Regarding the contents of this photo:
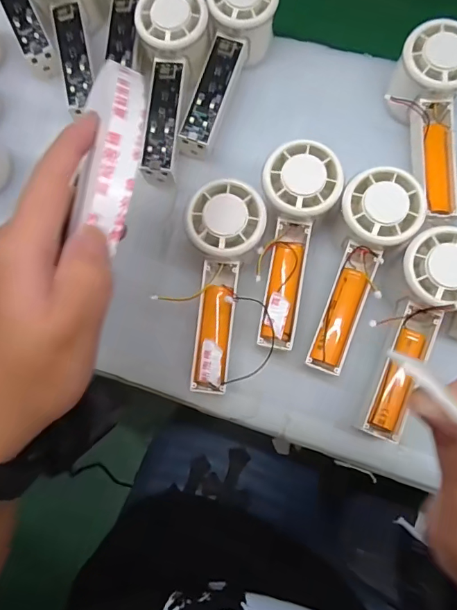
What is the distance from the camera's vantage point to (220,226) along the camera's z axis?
1.046ft

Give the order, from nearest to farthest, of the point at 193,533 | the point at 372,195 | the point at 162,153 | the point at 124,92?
the point at 124,92, the point at 372,195, the point at 162,153, the point at 193,533

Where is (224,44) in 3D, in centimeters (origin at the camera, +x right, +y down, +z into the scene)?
(-0.4, -21.2, 37.7)

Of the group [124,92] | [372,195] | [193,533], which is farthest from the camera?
[193,533]

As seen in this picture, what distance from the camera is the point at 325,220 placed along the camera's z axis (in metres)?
0.377

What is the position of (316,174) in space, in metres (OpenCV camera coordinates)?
(0.062, -0.092, 0.325)

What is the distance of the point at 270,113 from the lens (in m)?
0.391

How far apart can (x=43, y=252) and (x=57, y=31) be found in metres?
0.298

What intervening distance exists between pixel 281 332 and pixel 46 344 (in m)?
0.186

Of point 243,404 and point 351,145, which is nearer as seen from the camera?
point 243,404

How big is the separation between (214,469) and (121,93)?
39.2 centimetres

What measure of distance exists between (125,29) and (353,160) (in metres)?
0.218

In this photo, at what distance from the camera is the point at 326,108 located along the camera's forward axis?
40.1 cm

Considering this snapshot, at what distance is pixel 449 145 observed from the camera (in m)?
0.363

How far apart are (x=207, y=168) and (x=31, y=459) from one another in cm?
26.7

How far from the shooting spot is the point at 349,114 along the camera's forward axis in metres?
0.400

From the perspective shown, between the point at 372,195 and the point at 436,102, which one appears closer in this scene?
the point at 372,195

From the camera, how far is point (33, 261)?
0.610 feet

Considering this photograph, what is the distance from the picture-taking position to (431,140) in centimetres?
36.4

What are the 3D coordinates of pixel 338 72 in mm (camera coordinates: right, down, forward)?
(99, -209, 417)

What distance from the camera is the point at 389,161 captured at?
1.255 ft

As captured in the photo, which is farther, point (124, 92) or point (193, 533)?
point (193, 533)

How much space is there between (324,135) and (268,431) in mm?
249
